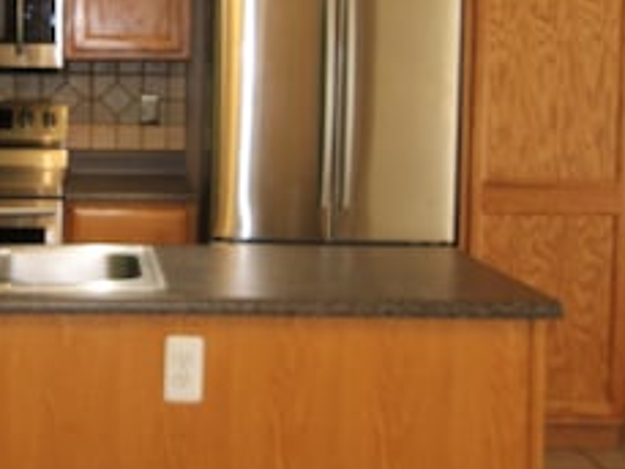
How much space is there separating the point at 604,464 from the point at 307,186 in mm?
1393

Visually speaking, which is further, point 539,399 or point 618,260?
point 618,260

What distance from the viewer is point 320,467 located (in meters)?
2.51

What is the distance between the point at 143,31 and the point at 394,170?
3.47ft

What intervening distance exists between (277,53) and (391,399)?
6.73ft

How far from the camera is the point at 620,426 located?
192 inches

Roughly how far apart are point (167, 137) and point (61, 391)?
2.68 metres

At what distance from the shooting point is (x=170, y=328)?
95.0 inches

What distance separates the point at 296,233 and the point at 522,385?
1.93 metres

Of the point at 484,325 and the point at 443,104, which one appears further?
the point at 443,104

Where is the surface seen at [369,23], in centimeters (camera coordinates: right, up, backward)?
(19, 72, -436)

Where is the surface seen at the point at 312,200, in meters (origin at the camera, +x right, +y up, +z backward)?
(0.00, 0.12, -4.39)

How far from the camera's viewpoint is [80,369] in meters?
2.40

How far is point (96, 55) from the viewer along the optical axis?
4.64m

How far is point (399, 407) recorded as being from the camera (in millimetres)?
2519

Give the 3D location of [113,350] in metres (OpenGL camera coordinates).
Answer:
(-0.38, -0.22, -2.40)

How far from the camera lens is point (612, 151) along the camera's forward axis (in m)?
4.64

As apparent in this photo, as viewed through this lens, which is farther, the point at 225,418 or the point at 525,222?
the point at 525,222

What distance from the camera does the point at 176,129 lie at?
4989mm

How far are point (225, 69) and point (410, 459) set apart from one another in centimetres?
209

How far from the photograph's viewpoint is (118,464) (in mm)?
2439
